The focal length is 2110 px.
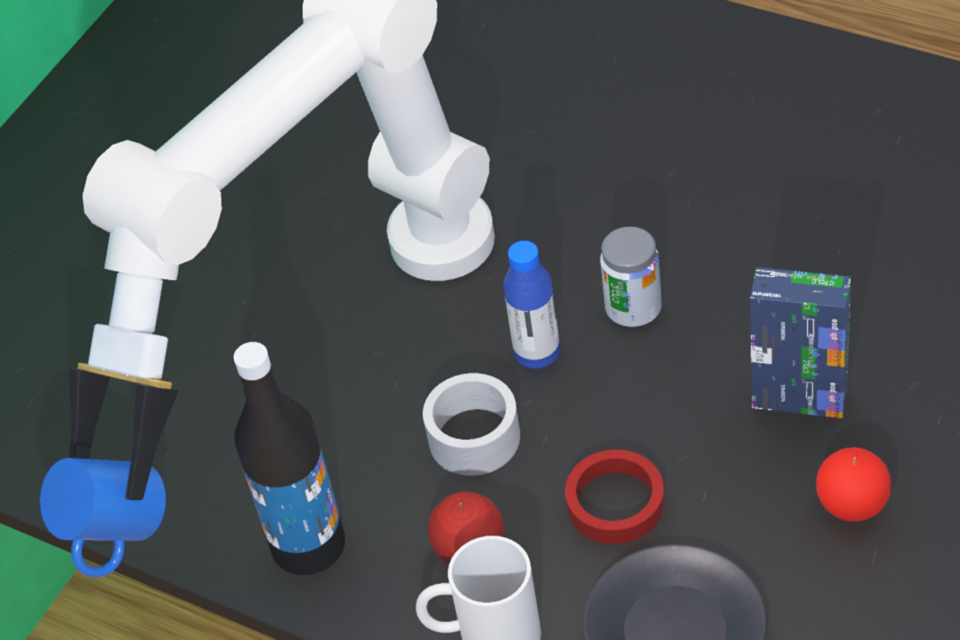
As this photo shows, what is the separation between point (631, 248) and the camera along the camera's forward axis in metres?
2.189

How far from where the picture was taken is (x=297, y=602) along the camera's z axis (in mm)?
2074

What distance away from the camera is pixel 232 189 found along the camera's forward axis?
2452mm

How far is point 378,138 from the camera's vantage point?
2.250 m

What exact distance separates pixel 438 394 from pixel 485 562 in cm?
23.4

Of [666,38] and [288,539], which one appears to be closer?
[288,539]

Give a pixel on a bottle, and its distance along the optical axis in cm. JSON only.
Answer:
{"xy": [285, 470], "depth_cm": 196.2}

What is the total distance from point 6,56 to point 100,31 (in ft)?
0.531

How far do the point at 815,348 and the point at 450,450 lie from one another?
1.241ft

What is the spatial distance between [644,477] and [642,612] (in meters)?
0.155

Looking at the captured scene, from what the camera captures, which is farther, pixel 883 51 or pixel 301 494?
pixel 883 51

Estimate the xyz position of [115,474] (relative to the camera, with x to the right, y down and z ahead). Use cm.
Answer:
(-34.6, 14.7, 199.7)

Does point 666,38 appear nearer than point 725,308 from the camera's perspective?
No

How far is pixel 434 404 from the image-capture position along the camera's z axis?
7.071ft

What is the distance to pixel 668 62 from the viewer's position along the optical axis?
2.509 meters

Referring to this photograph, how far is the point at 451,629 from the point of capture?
200.1 centimetres

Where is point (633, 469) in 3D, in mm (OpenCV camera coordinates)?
(154, 150, 2119)

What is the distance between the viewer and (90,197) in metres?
2.002
